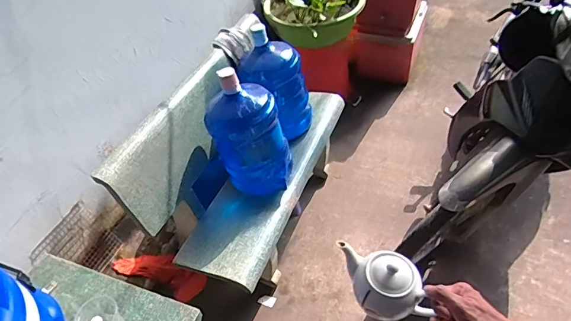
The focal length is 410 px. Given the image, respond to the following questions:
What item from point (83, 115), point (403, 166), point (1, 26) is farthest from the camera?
point (403, 166)

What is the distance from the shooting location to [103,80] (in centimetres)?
157.0

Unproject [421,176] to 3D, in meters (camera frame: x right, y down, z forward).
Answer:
(0.671, 0.080, 2.010)

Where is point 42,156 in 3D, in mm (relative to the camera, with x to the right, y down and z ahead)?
(-848, -13, 1423)

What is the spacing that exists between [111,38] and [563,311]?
200.1 centimetres

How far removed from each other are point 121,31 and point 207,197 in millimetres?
742

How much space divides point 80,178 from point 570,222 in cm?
203.8

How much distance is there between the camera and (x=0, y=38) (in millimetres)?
1209

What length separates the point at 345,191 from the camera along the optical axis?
78.76 inches

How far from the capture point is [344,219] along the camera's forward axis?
1.89 metres

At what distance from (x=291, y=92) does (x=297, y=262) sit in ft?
2.42

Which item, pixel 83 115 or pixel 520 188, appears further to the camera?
pixel 83 115

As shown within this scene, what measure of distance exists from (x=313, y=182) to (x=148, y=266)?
84.3 centimetres

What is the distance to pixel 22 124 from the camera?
52.34 inches

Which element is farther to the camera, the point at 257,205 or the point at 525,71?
the point at 257,205

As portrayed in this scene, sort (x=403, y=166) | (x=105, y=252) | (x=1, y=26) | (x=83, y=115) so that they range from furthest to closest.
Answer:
1. (x=403, y=166)
2. (x=105, y=252)
3. (x=83, y=115)
4. (x=1, y=26)

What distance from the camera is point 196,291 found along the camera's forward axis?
1689mm

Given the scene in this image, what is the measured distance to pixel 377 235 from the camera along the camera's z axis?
5.850ft

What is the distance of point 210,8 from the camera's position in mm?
2049

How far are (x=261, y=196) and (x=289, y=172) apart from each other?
0.14 m

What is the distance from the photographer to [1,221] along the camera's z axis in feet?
4.35

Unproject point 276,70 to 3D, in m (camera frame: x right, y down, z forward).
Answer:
(-0.035, -0.339, 1.536)

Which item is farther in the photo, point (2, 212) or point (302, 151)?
point (302, 151)
